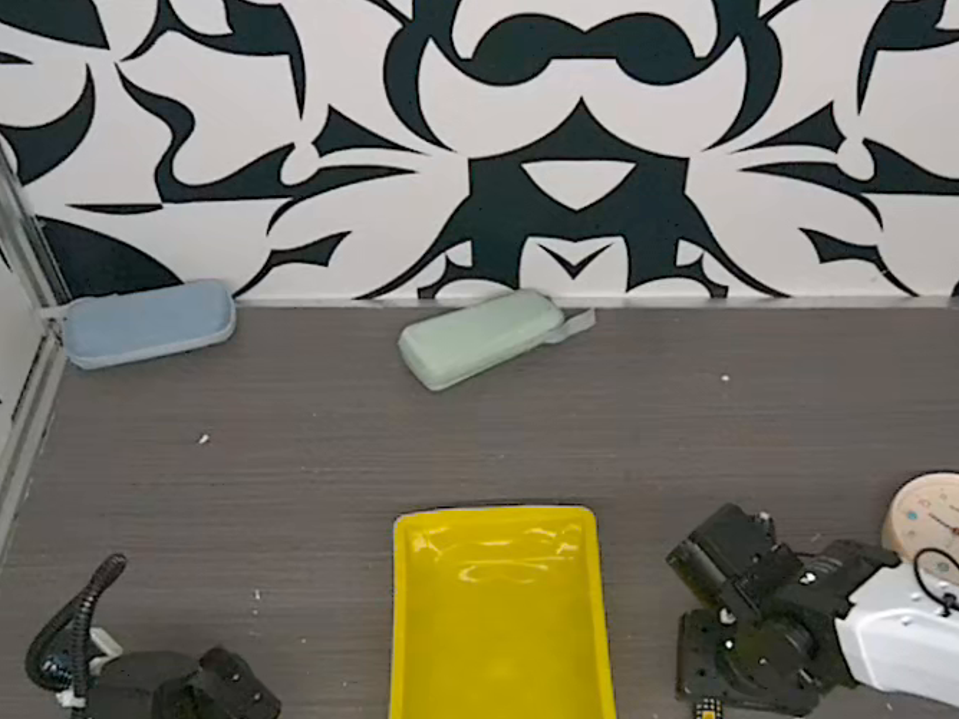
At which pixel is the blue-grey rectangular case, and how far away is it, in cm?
(121, 327), 119.0 cm
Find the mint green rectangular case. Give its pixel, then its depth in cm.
(442, 353), 116.4 cm
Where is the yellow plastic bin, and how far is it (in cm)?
(500, 685), 93.8 cm
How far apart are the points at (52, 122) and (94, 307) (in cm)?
20.4
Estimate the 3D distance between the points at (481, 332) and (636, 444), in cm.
21.2
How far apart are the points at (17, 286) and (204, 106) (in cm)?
32.1
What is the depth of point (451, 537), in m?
1.027
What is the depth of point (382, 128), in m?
1.105
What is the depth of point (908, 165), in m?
1.147
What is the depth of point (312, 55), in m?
1.044
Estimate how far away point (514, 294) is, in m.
1.244
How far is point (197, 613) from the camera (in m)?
0.995
